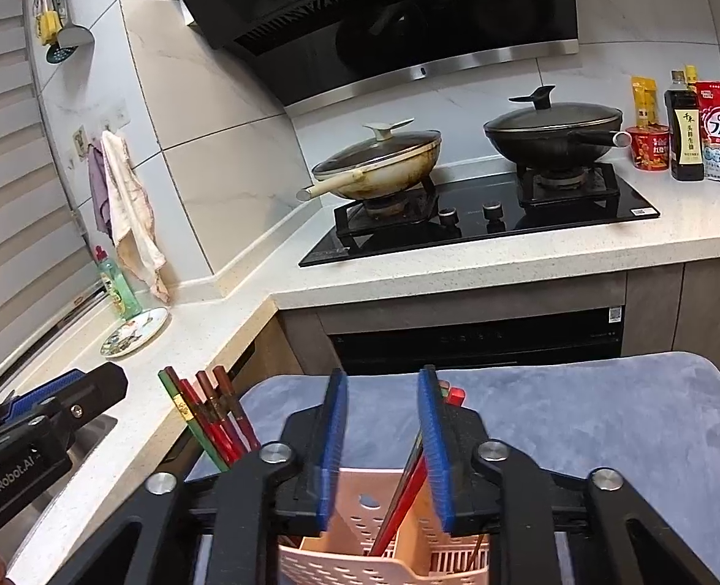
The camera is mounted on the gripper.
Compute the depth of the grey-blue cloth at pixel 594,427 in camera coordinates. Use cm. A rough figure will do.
around 33 centimetres
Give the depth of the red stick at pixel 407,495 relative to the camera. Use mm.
around 194 millimetres
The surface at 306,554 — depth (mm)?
around 182 millimetres
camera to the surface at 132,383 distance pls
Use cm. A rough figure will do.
around 61 centimetres
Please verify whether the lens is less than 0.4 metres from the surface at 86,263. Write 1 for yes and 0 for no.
0
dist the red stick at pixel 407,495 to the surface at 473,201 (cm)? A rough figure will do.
around 78 centimetres
